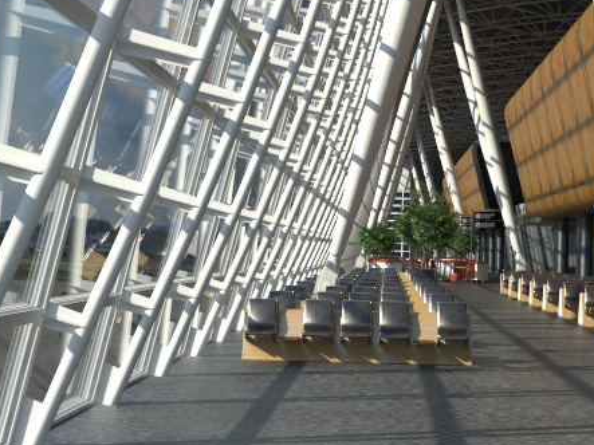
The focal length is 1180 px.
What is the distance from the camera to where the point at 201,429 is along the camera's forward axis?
10.4 m

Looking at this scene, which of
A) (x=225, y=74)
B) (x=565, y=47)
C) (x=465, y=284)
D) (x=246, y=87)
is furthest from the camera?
(x=465, y=284)

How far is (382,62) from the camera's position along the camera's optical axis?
23728 millimetres

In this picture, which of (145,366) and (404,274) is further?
(404,274)

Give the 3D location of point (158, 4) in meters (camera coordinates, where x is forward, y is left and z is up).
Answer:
(10.57, 1.24, 1.94)

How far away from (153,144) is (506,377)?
19.7 feet

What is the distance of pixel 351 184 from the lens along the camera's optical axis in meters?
24.3

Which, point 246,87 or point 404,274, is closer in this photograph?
point 246,87

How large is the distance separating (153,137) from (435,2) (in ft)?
147

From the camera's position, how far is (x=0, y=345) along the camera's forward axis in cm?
854

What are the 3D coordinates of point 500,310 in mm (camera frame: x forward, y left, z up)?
(31798, -5427, -2355)

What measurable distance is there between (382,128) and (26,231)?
715 inches

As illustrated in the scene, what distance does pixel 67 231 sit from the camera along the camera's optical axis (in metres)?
9.24

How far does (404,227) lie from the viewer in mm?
60102

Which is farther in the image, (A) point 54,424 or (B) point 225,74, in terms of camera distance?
(B) point 225,74

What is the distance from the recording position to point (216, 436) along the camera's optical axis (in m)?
10.1

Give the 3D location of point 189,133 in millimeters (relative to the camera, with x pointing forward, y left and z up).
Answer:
(13616, 1240, 1025)

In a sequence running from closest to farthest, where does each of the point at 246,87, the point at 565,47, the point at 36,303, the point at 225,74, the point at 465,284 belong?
the point at 36,303
the point at 246,87
the point at 225,74
the point at 565,47
the point at 465,284

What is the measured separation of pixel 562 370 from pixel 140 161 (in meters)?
7.45

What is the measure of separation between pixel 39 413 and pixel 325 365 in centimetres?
756

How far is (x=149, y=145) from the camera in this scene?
11696 mm

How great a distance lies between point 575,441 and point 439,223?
46.4m

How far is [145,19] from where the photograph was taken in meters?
10.2
